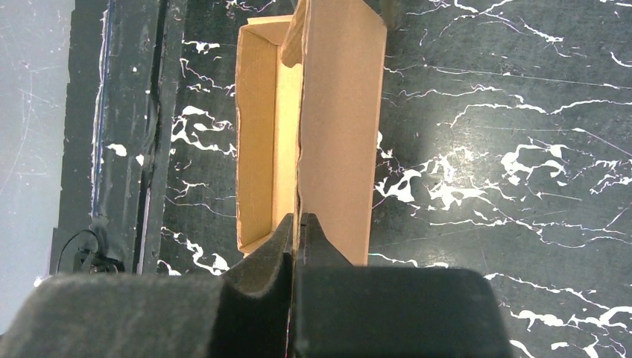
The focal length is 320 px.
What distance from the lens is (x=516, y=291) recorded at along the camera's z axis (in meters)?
0.248

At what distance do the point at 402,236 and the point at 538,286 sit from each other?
107 millimetres

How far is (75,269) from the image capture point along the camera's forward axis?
0.390 metres

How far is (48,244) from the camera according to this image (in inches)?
16.05

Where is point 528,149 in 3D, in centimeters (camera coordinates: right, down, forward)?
(15.8, -2.4, 23.8)

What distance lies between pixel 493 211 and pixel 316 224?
0.184 metres

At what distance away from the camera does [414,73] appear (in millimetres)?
259

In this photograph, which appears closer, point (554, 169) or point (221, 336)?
point (221, 336)

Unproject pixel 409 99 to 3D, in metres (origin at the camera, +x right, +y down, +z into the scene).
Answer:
(0.075, -0.067, 0.262)

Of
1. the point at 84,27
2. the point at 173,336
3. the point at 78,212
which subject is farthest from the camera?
the point at 78,212

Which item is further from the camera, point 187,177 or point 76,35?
point 76,35

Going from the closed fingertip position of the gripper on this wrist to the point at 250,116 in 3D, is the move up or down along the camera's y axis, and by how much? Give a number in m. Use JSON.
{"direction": "up", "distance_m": 0.068}

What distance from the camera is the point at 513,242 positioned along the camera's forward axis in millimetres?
246

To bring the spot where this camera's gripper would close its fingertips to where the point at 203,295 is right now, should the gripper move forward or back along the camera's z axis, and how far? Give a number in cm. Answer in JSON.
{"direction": "back", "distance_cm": 11.7}

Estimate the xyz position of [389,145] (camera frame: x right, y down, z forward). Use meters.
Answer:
(0.061, -0.030, 0.270)

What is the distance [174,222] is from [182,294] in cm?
34.4

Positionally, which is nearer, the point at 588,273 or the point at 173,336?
the point at 173,336

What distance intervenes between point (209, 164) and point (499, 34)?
0.275 meters

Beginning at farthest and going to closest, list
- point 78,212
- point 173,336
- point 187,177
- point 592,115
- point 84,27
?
point 78,212, point 84,27, point 187,177, point 592,115, point 173,336

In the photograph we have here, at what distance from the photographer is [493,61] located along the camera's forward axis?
0.791 feet

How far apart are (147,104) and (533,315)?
0.411 meters

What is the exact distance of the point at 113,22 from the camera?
351 mm

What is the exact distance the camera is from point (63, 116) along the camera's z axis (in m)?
0.382

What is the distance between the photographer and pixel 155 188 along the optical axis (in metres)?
0.354

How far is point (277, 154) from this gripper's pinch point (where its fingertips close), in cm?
12.6

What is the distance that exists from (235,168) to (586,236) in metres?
0.293

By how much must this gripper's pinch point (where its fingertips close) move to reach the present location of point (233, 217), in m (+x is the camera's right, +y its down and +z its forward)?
(-0.075, 0.017, 0.172)
